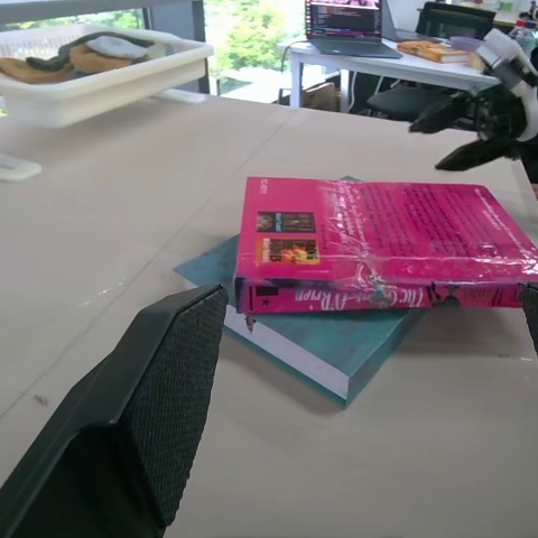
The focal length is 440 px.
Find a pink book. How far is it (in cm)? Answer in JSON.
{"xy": [327, 246], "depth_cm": 31.9}
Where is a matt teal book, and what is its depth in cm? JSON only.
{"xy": [335, 350], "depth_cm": 26.9}
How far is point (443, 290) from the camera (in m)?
0.295
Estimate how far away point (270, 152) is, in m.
0.589
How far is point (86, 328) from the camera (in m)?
0.301
